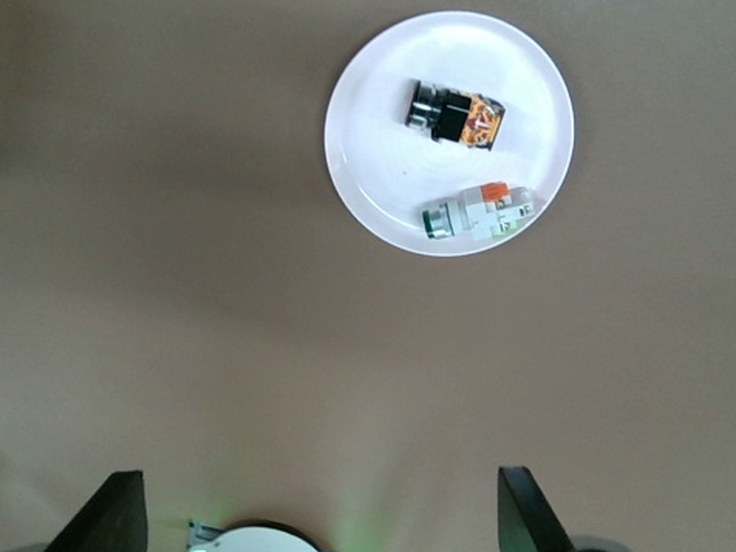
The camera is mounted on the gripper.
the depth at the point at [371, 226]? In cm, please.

48.4 cm

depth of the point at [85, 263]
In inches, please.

21.3 in

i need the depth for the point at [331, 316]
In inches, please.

21.3 in

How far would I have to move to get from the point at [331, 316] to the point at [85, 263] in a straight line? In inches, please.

9.0 in

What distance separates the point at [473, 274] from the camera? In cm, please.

51.0 cm

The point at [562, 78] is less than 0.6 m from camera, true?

yep

